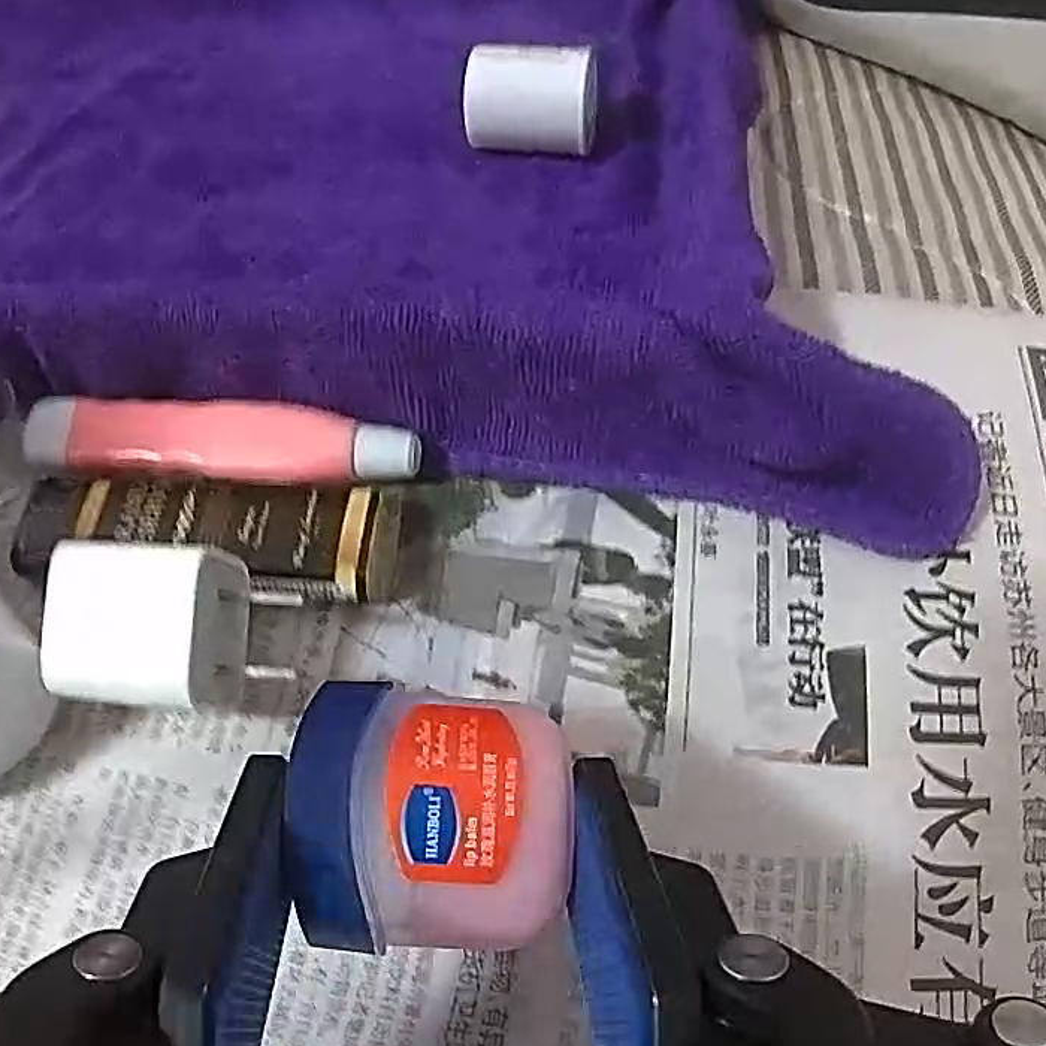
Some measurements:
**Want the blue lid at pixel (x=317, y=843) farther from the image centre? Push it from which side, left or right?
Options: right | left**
right

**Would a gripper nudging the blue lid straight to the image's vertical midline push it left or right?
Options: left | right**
right

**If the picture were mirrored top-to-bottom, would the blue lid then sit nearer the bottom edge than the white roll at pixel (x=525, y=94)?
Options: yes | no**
no

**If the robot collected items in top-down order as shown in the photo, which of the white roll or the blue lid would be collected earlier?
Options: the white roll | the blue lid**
the white roll

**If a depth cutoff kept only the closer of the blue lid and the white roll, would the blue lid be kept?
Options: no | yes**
yes

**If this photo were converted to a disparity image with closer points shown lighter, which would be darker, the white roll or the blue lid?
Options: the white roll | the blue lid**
the white roll

